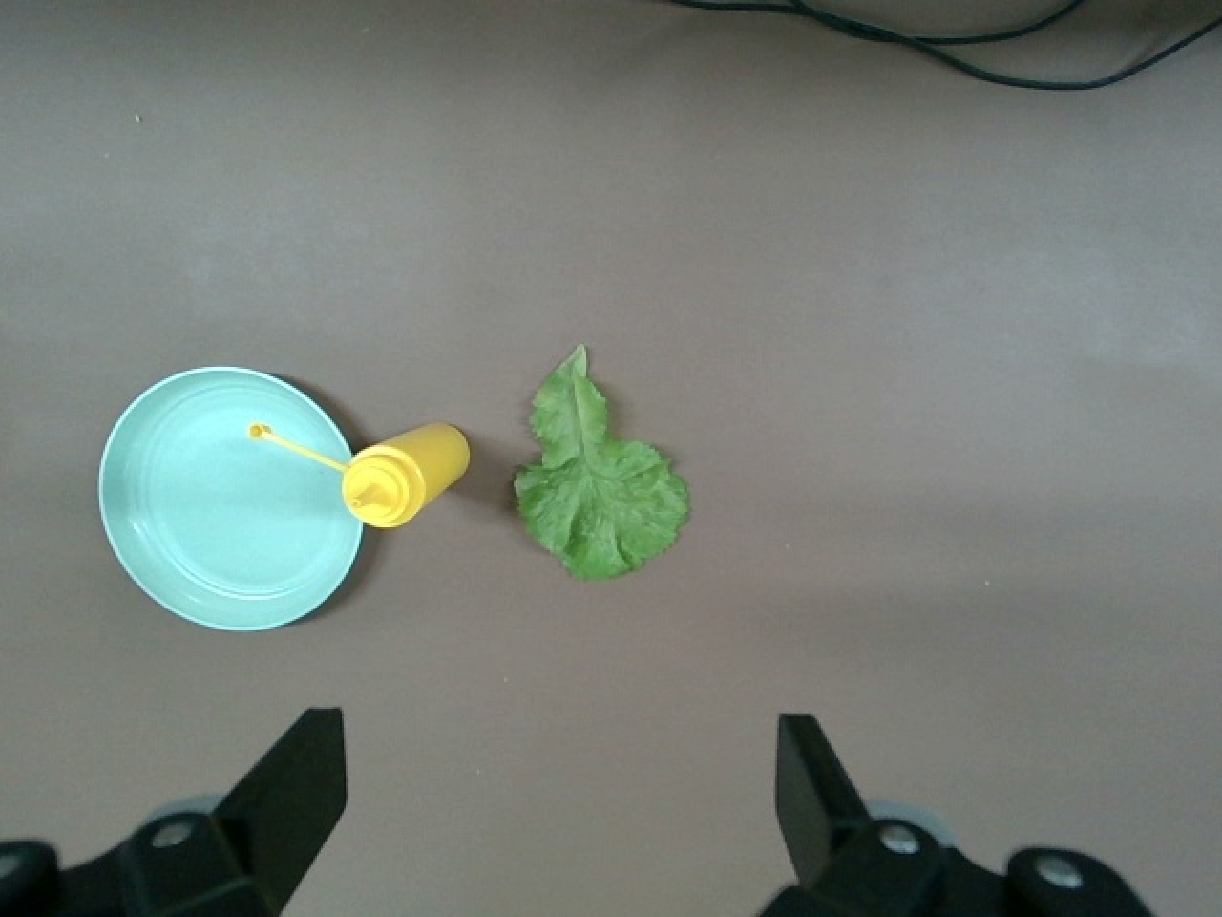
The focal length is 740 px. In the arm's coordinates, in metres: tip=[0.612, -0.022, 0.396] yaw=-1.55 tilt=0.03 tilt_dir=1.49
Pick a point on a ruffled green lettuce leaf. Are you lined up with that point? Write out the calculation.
Ruffled green lettuce leaf: pixel (602, 488)
Where the gripper would land: (611, 483)
Error right in the image ≈ -0.007 m
Error up in the image ≈ -0.003 m
Image right, in the arm's axes = (cos(yaw), sin(yaw)) = (cos(-1.55), sin(-1.55)) = (0.021, -1.000)
Image up, in the arm's axes = (-sin(yaw), cos(yaw)) = (1.000, 0.021)
Move = error right × image right + error up × image up = -0.007 × (0.021, -1.000) + (-0.003) × (1.000, 0.021) = (-0.003, 0.007) m
Target = tip + move = (0.612, -0.022) + (-0.003, 0.007) = (0.609, -0.015) m
Distance to move = √((-0.003)² + 0.007²) = 0.008 m
Lined up (within 0.02 m)? 0.008 < 0.02, so yes
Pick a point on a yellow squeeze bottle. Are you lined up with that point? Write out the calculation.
Yellow squeeze bottle: pixel (405, 474)
Where the gripper would land: (611, 483)
Error right in the image ≈ -0.111 m
Error up in the image ≈ 0.025 m
Image right, in the arm's axes = (cos(yaw), sin(yaw)) = (cos(-1.55), sin(-1.55)) = (0.021, -1.000)
Image up, in the arm's axes = (-sin(yaw), cos(yaw)) = (1.000, 0.021)
Move = error right × image right + error up × image up = -0.111 × (0.021, -1.000) + 0.025 × (1.000, 0.021) = (0.023, 0.112) m
Target = tip + move = (0.612, -0.022) + (0.023, 0.112) = (0.635, 0.090) m
Distance to move = √(0.023² + 0.112²) = 0.114 m
Lined up (within 0.02 m)? 0.114 ≥ 0.02, so no
